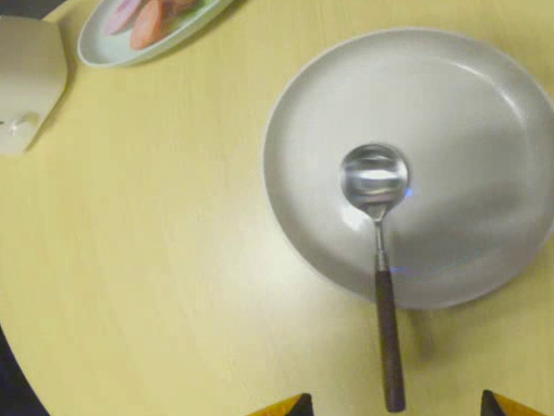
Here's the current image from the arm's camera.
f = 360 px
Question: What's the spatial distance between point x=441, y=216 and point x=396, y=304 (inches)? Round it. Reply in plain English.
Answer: Roughly 3 in.

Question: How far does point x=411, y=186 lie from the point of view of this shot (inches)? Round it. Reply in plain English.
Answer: 9 in.

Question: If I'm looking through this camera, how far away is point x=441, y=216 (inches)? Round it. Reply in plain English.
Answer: Close to 9 in.

